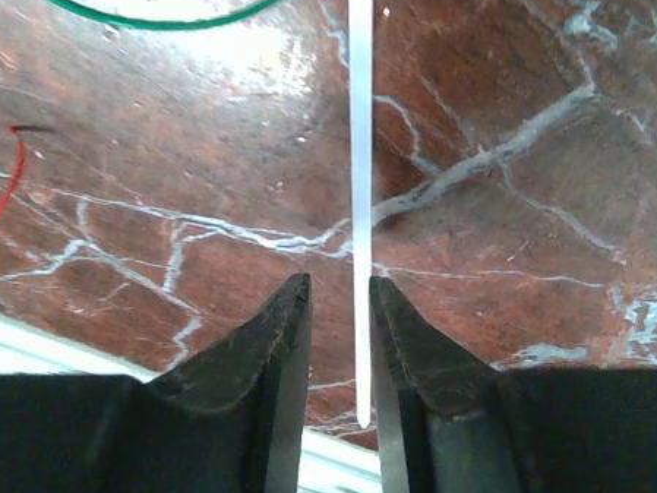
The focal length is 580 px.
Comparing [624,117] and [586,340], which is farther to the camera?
[586,340]

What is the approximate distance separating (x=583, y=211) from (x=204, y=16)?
0.107m

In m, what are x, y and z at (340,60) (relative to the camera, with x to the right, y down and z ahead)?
(0.003, -0.043, 0.131)

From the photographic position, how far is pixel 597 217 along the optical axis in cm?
15.0

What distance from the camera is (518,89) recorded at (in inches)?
5.12

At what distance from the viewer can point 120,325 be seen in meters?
0.205

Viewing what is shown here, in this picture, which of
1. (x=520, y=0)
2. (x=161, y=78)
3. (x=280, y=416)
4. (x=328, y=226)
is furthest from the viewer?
(x=328, y=226)

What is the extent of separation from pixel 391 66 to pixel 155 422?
0.108 m

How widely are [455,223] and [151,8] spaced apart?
9.4 cm

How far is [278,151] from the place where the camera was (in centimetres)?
14.9

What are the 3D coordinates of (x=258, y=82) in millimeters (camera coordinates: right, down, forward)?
(-17, -40, 137)

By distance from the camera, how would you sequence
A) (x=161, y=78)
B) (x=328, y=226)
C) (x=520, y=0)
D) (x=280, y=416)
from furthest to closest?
(x=328, y=226) > (x=161, y=78) > (x=520, y=0) > (x=280, y=416)

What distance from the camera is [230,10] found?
0.127 m

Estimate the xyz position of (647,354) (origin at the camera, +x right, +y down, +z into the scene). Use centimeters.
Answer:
(10.1, 3.4, 18.1)

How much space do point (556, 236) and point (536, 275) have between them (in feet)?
0.050

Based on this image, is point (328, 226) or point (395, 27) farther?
point (328, 226)

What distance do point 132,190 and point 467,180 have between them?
0.093 m

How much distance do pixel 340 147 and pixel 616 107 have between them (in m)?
0.066

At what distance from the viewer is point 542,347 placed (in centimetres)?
18.5

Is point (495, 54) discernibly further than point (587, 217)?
No

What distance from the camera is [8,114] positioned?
153mm

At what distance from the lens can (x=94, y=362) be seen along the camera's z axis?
0.220 m

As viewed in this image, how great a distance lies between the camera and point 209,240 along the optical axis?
0.173m
